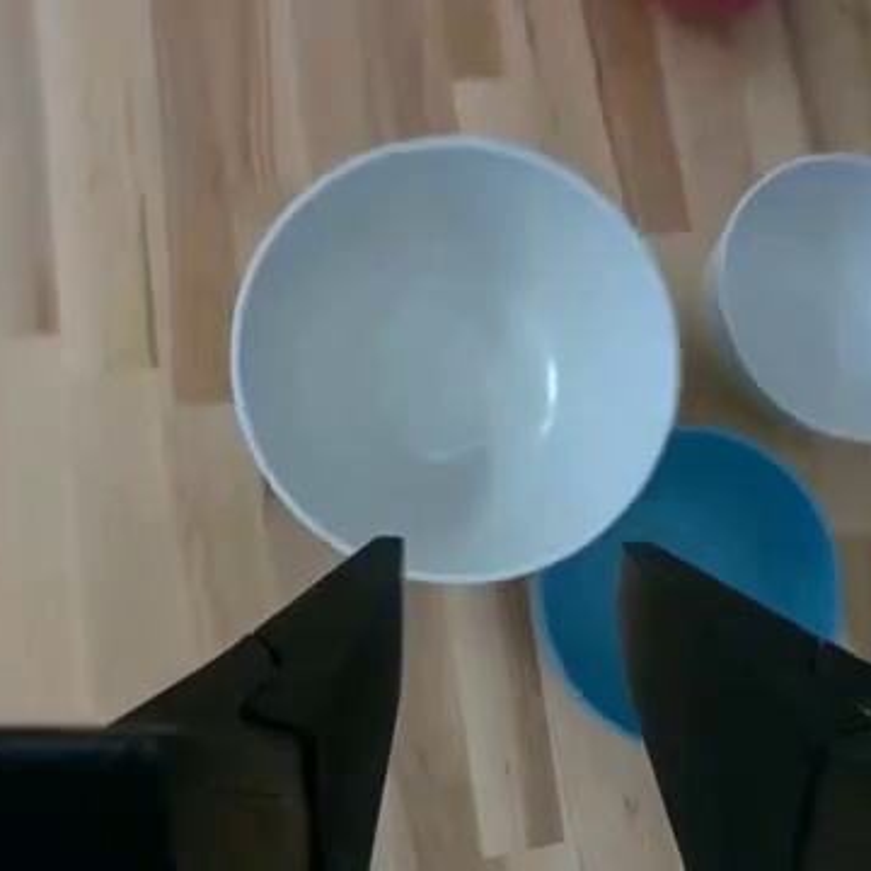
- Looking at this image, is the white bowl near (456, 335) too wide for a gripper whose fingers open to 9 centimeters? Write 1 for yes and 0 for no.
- 1
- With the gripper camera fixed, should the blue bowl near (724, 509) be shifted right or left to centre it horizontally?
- left
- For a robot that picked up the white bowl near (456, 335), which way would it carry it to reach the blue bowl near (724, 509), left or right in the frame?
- right
